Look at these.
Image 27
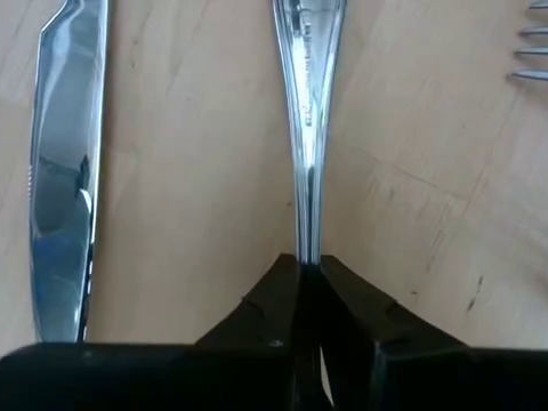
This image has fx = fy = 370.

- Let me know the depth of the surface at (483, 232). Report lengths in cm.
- About 10.6 centimetres.
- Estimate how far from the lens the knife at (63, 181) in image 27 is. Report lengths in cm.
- Close to 9.7 centimetres.
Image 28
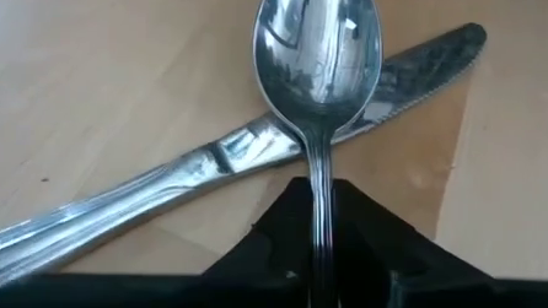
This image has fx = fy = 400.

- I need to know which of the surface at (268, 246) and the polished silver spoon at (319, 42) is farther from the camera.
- My answer is the polished silver spoon at (319, 42).
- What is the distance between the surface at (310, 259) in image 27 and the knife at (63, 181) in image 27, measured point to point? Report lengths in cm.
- Roughly 7.0 centimetres in a straight line.
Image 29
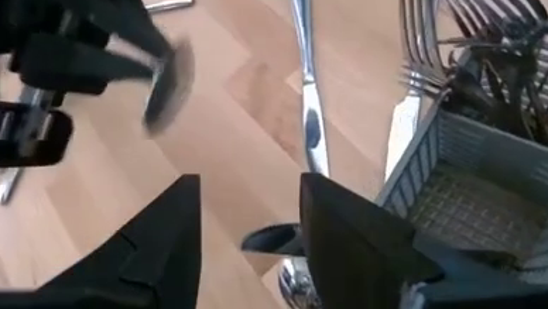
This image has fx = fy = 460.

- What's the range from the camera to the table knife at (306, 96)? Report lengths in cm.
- About 44.5 centimetres from the camera.
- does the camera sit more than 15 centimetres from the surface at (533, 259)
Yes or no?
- yes
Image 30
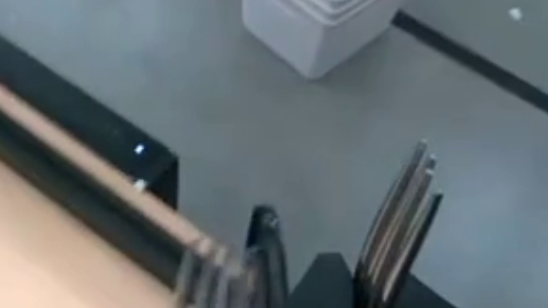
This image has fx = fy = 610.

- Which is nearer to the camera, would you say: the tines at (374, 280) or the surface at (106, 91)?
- The tines at (374, 280) is closer to the camera.
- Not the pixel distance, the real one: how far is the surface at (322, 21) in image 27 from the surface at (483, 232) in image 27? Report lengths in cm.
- It's about 7.3 centimetres.
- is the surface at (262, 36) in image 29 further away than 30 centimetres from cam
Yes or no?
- yes
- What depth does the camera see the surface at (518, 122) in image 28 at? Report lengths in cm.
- Approximately 11.6 centimetres.
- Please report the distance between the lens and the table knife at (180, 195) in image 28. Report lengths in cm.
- Looks like 10.1 centimetres.
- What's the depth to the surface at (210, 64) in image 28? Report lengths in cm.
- That's 11.9 centimetres.
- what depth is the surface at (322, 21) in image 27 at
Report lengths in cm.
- Looks like 9.8 centimetres.
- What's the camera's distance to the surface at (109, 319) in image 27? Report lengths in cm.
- It's roughly 10.1 centimetres from the lens.
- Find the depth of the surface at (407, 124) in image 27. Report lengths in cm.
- It's about 10.5 centimetres away.
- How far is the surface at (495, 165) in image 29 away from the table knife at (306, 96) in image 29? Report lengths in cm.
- Roughly 17.6 centimetres in a straight line.
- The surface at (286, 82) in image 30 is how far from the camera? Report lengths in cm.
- The surface at (286, 82) in image 30 sits about 158.3 centimetres away.
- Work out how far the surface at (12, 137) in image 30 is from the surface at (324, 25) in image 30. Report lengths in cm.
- Roughly 114.3 centimetres.
